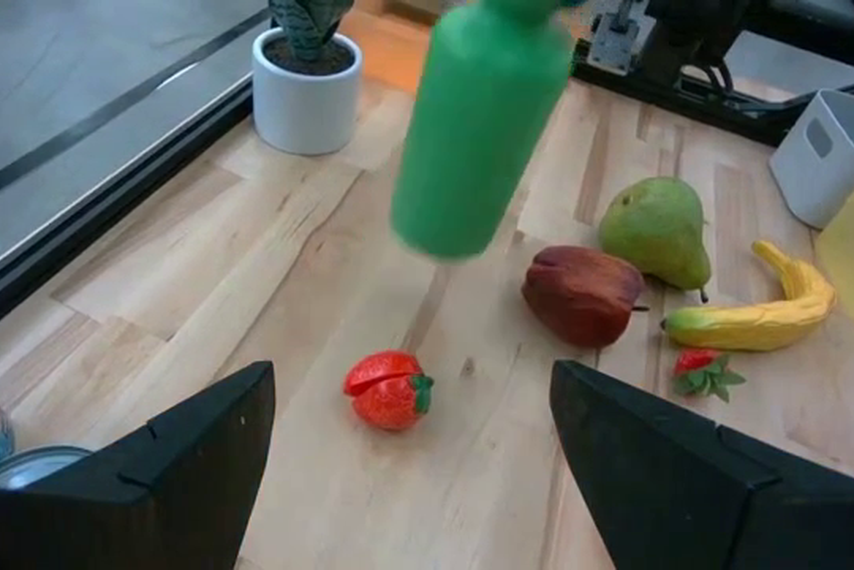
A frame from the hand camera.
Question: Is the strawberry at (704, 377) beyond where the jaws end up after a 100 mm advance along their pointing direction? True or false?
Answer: True

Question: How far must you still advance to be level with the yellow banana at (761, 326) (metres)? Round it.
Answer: About 0.24 m

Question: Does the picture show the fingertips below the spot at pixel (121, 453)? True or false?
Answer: False

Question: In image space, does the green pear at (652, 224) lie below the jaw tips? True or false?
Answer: False

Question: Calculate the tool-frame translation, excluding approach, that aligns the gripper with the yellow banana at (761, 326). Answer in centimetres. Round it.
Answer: Right 27 cm, down 10 cm

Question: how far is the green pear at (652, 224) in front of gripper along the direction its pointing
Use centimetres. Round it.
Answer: About 28 cm

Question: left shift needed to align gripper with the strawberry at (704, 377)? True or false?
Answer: False

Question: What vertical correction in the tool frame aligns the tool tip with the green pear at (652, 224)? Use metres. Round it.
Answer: Down 0.03 m

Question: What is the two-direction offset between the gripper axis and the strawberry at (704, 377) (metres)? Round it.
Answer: Right 0.21 m, down 0.11 m

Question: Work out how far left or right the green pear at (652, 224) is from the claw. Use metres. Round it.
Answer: Right 0.20 m

